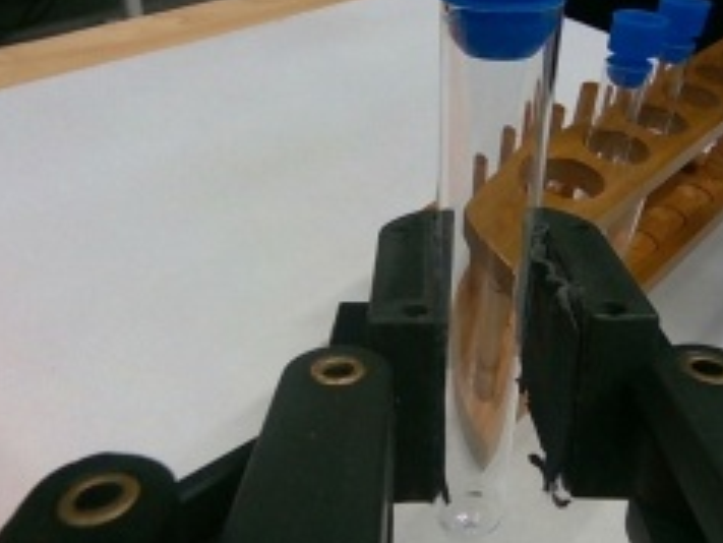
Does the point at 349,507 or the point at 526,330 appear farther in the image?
the point at 526,330

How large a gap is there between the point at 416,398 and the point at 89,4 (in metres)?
2.236

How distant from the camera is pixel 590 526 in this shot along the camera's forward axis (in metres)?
0.202

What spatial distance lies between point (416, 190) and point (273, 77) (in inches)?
5.53

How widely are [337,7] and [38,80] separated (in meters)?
0.216

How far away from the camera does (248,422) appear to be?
0.742ft

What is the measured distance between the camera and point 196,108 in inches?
14.92

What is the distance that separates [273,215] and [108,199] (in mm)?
74

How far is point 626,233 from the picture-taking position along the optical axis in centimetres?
24.2

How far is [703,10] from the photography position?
200 mm

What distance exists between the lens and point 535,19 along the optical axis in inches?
2.40

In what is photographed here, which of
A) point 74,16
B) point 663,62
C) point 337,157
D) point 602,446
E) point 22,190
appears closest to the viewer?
point 602,446

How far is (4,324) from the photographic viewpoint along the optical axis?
0.253m

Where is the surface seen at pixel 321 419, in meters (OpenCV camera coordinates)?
(-0.004, 0.014, 0.066)

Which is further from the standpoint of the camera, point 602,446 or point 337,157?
point 337,157

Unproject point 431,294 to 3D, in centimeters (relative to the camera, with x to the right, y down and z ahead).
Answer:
(0.9, 0.3, 8.2)

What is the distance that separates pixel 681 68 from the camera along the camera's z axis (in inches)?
8.52
